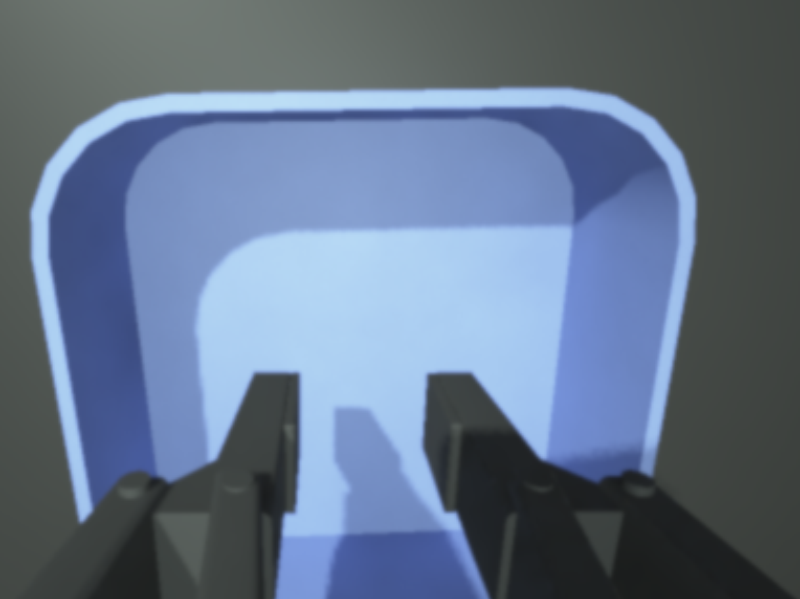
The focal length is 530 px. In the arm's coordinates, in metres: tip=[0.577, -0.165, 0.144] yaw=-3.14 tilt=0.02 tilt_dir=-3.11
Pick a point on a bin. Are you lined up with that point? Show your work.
Bin: pixel (363, 319)
Spot straight below the gripper: (348, 340)
Offset right in the image ≈ 0.004 m
Offset up in the image ≈ 0.008 m
Image right, in the arm's axes = (cos(yaw), sin(yaw)) = (cos(-3.14), sin(-3.14)) = (-1.000, -0.002)
Image up, in the arm's axes = (-sin(yaw), cos(yaw)) = (0.002, -1.000)
Move = offset right × image right + offset up × image up = 0.004 × (-1.000, -0.002) + 0.008 × (0.002, -1.000) = (-0.004, -0.008) m
Goal = tip + move = (0.577, -0.165) + (-0.004, -0.008) = (0.573, -0.173) m
Length of the move = √((-0.004)² + (-0.008)²) = 0.009 m
Lined up (within 0.02 m)? 0.009 < 0.02, so yes
